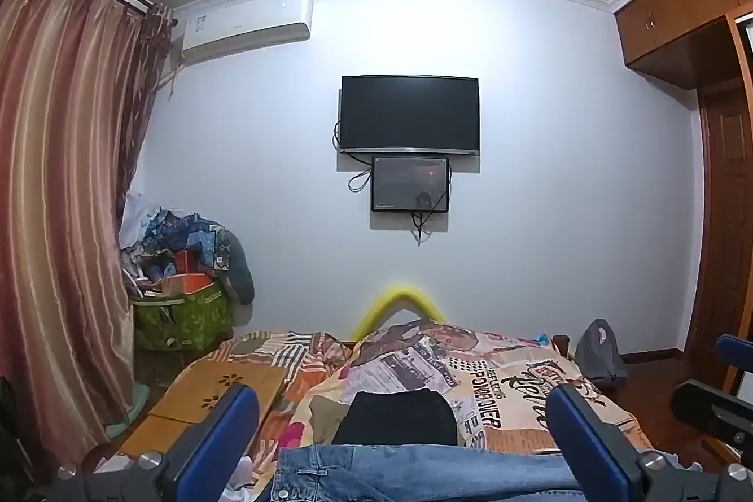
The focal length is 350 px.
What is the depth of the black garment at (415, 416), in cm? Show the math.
True size ≈ 22.6 cm
Edges: (345, 416), (454, 417)
Size in the image = √((454 − 345)² + (417 − 416)²) = 109 px
Depth = focal length × true size ÷ size in the image = 350 × 22.6 ÷ 109 = 72.6 cm
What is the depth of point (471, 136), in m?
1.66
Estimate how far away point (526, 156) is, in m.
1.75
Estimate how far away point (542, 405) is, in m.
0.72
